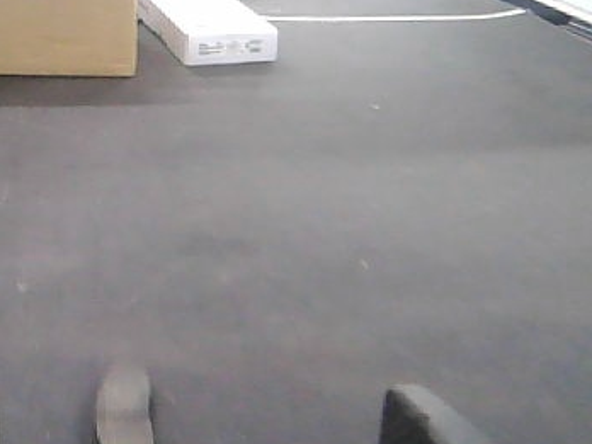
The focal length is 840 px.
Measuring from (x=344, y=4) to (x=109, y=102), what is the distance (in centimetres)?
73.9

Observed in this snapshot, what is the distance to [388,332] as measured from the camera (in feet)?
1.987

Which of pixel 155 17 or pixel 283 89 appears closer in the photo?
pixel 283 89

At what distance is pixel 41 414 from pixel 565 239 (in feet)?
1.596

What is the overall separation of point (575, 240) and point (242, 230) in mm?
289

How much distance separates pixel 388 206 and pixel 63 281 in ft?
1.051

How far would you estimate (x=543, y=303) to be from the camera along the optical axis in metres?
0.664

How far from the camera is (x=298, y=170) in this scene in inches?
33.93

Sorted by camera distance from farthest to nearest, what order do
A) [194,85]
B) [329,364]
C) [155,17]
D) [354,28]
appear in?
[354,28] → [155,17] → [194,85] → [329,364]

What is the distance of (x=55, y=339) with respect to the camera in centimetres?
55.8

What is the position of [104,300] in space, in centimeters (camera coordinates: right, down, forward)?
(-14.0, 5.8, 60.7)

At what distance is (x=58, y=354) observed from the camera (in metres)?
0.542

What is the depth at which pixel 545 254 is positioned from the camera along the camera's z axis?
0.738 meters

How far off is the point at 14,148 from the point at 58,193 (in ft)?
0.404

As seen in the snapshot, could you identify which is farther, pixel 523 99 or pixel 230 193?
pixel 523 99

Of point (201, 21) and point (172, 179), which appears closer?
point (172, 179)

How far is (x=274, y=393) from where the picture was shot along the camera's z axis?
20.83 inches

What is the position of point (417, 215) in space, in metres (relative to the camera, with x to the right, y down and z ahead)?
(0.110, -0.006, 0.789)

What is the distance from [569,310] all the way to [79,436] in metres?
0.380

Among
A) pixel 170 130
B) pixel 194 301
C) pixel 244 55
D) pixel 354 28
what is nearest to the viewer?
pixel 194 301

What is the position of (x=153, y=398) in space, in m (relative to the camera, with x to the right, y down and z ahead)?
(-0.087, 0.110, 0.512)

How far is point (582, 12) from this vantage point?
1.522m

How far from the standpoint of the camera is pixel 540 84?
3.942ft
